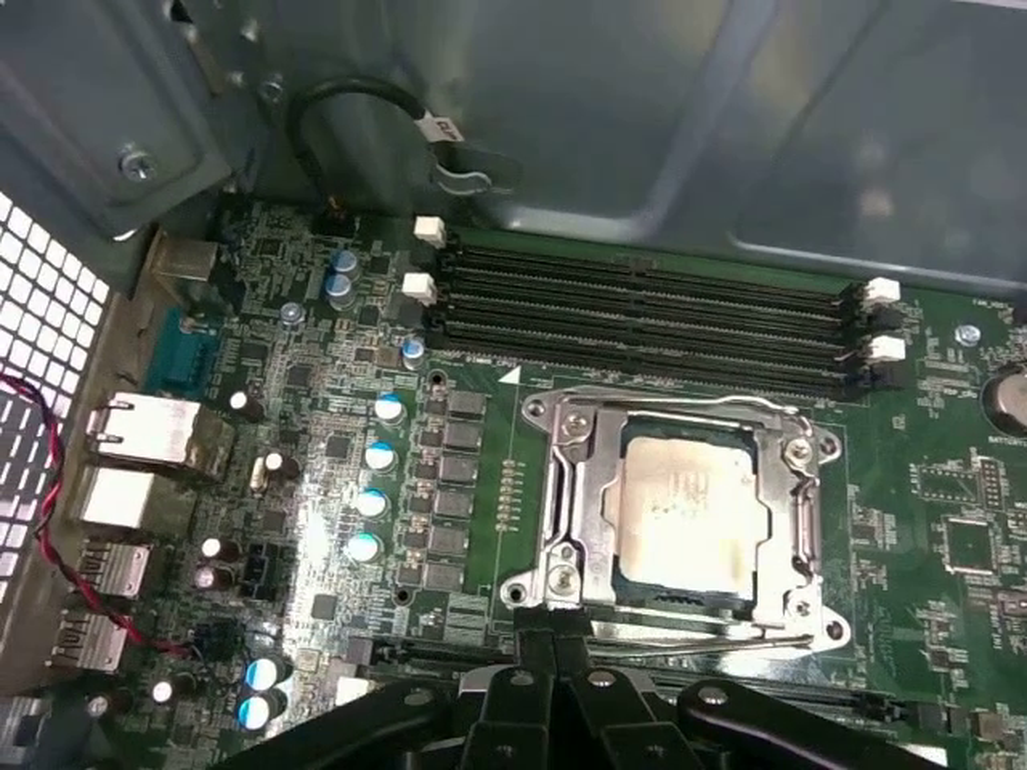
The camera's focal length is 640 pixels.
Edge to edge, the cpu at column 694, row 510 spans 5 cm.
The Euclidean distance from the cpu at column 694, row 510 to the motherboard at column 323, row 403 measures 12 cm.
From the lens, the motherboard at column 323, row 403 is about 20 cm away.
